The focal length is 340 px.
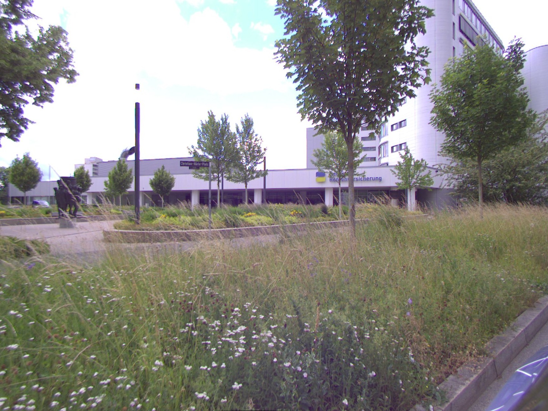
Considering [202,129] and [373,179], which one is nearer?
[202,129]

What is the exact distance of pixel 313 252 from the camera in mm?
6885

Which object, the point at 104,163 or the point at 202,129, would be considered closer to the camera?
the point at 202,129

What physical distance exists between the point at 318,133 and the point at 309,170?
37697 millimetres

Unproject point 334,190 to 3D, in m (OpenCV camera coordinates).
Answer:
(8.81, -2.12, 50.91)

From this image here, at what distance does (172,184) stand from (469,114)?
36552 millimetres

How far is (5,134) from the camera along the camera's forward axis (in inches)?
382

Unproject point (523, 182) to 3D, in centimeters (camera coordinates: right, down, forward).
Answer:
(1256, -113, 1794)

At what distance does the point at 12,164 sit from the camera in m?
29.8

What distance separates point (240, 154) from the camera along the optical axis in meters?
23.8

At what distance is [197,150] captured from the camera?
21.3m

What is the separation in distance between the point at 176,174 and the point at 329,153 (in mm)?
33210

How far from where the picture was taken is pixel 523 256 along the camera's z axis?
21.2ft

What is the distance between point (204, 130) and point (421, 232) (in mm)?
15465

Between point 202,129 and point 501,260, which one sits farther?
point 202,129

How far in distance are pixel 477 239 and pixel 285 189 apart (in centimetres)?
4471

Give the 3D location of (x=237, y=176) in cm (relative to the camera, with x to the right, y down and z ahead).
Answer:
(-252, -191, 2348)

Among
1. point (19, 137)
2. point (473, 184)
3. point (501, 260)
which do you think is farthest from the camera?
point (473, 184)

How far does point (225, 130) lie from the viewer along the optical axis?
69.1 feet

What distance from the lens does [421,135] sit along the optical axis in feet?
157

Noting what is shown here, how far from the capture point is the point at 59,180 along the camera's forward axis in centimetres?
2224

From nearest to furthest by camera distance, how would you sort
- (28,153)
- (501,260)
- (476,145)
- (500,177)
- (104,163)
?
(501,260)
(476,145)
(500,177)
(28,153)
(104,163)

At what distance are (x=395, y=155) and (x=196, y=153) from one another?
4029 cm
